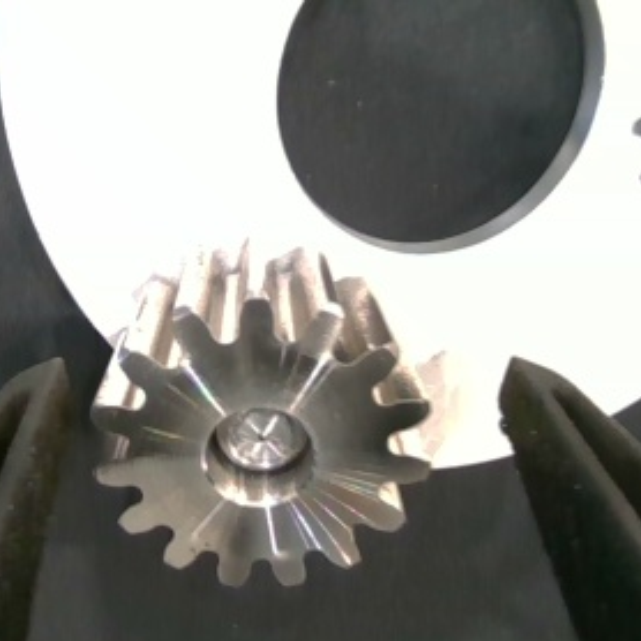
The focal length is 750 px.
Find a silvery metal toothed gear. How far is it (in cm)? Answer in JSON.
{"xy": [259, 406], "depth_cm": 10.7}
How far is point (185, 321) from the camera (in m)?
0.104
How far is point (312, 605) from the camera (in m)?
0.173
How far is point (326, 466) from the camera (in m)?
0.111
